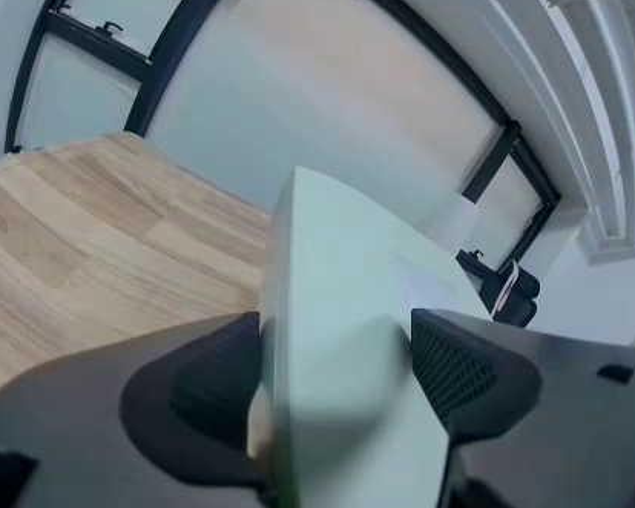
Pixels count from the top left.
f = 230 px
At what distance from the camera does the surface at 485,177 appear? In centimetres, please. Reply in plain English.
Looking through the camera, the surface at 485,177 is about 105.2 centimetres away.
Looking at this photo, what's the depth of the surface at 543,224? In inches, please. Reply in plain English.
The surface at 543,224 appears at a camera distance of 52.3 inches.
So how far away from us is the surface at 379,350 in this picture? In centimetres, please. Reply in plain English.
The estimated depth of the surface at 379,350 from the camera is 9.6 centimetres.
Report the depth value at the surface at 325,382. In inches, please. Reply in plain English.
The estimated depth of the surface at 325,382 from the camera is 3.0 inches.
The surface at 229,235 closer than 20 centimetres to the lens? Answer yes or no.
No.
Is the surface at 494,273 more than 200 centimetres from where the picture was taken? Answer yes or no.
No.
